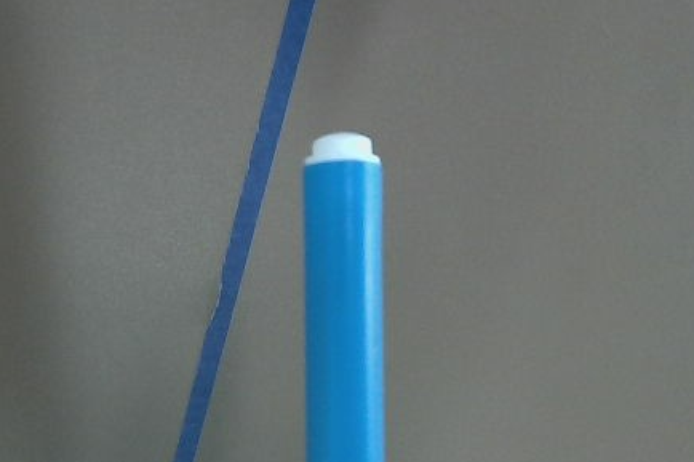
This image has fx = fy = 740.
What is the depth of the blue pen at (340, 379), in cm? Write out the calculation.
True size ≈ 1.3 cm
Opposite edges: (307, 380), (381, 379)
Size in pixels = √((381 - 307)² + (380 - 379)²) = 74 px
Depth = focal length × true size / size in pixels = 740 × 1.3 / 74 = 13.0 cm
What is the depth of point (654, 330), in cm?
37.2
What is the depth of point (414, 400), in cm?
37.7
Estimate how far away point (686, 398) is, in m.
0.391
